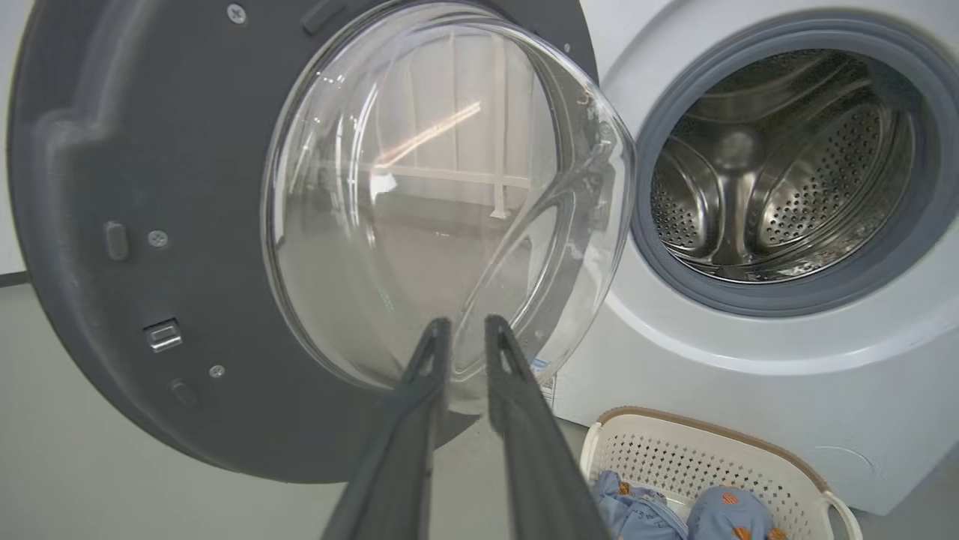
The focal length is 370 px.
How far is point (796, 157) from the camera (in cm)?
61.3
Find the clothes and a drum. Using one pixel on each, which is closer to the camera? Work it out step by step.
Clothes: pixel (718, 517), depth ≈ 44.4 cm
Drum: pixel (771, 165), depth ≈ 63.8 cm
Comparison: 44.4 < 63.8
Closer: clothes
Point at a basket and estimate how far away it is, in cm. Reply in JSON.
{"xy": [696, 451], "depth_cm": 52.2}
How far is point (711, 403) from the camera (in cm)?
52.0
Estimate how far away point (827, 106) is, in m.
0.559
